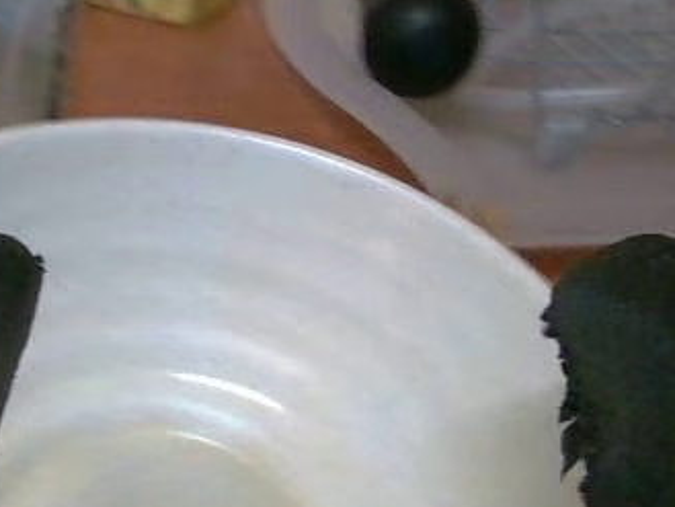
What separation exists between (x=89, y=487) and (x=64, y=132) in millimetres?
77

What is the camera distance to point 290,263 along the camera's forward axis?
0.600 feet

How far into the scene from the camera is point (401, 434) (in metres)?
0.17

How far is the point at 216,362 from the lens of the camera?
0.616ft

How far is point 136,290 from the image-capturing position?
0.620ft

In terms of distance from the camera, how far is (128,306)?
0.621 feet

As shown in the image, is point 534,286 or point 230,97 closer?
point 534,286

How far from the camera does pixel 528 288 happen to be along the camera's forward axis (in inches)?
6.30

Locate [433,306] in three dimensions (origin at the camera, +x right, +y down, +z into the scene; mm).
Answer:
(18, 10, 167)

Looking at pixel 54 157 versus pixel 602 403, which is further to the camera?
pixel 54 157

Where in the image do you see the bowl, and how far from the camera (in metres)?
(191, 380), 0.188 metres

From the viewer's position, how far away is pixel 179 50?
1.236 feet

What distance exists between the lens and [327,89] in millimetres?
321

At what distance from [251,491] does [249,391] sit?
0.83 inches

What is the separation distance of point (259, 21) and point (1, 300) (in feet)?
1.12

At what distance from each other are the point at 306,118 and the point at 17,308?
260 mm

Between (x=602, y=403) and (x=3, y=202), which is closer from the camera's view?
(x=602, y=403)

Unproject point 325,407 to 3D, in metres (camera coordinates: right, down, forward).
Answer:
(-0.003, 0.032, 0.176)
